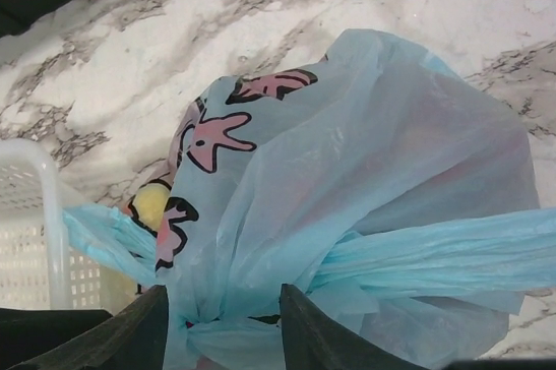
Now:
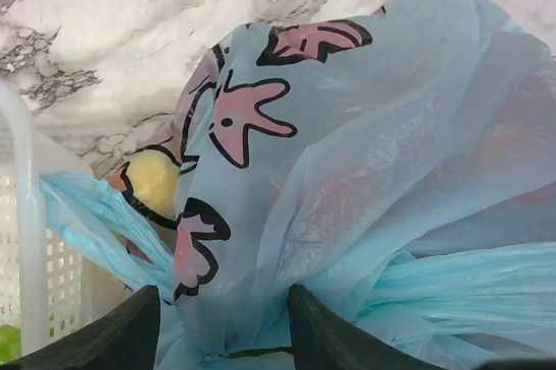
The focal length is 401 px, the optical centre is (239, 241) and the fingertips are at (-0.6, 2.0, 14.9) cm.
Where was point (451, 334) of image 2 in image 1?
[397, 297]
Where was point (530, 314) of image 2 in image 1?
[459, 280]
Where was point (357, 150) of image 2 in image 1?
[295, 149]
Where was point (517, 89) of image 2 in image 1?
[418, 100]
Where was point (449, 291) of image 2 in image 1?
[388, 264]
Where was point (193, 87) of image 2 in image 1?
[180, 130]
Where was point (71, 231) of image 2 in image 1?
[92, 248]
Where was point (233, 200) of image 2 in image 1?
[202, 195]
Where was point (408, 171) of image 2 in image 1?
[337, 163]
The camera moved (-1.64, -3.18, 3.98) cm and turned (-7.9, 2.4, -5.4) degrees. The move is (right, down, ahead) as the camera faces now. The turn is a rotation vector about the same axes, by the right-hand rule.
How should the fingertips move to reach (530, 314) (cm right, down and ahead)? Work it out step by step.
Match in image 1: (459, 280)
Lens distortion: small
Without the rotation = (459, 280) rotated by (7.9, -2.4, 5.4) degrees = (434, 244)
Parallax in x = 434 - 530 = -96 px
Pixels from centre = 434 - 239 = 195 px
Depth = (focal length * move right - pixels from centre * move ahead) / parallax = (401 * (-1.64) - 195 * 3.98) / (-96) = (-657.64 - 776.1) / (-96) = -1433.74 / (-96) = 14.9 cm
Right of the camera ~ 11.0 cm
Down from the camera ~ 2.8 cm
Offset = (right, down, depth) - fingertips = (11.0, 2.8, 14.9) - (-0.6, 2.0, 14.9) = (11.6, 0.8, 0.0) cm
Would the fingertips close on that exact spot? no
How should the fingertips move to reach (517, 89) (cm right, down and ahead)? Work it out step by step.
Match in image 1: (418, 100)
Lens distortion: small
Without the rotation = (418, 100) rotated by (7.9, -2.4, 5.4) degrees = (423, 56)
Parallax in x = 423 - 517 = -94 px
Pixels from centre = 423 - 239 = 184 px
Depth = (focal length * move right - pixels from centre * move ahead) / parallax = (401 * (-1.64) - 184 * 3.98) / (-94) = (-657.64 - 732.32) / (-94) = -1389.96 / (-94) = 14.8 cm
Right of the camera ~ 10.5 cm
Down from the camera ~ -5.7 cm
Offset = (right, down, depth) - fingertips = (10.5, -5.7, 14.8) - (-0.6, 2.0, 14.9) = (11.1, -7.7, -0.1) cm
Would the fingertips close on that exact spot? no
